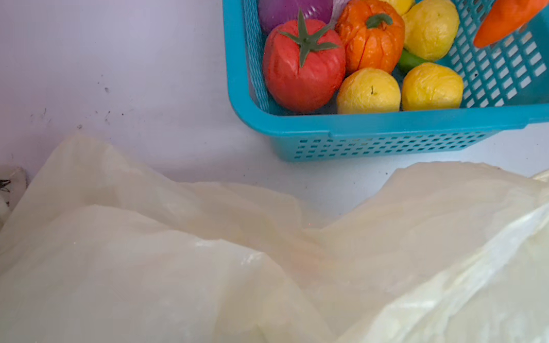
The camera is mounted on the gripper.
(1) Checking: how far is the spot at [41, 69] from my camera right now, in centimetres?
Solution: Around 37.2 cm.
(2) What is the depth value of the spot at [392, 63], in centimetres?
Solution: Maybe 34.0 cm.
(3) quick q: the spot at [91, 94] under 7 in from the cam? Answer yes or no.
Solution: No
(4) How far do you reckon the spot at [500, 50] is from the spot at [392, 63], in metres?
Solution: My estimate is 0.097 m.
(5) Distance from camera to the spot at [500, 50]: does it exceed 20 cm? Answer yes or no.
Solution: Yes
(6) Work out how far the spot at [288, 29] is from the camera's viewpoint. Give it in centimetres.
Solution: The camera is 31.4 cm from the spot at [288, 29].
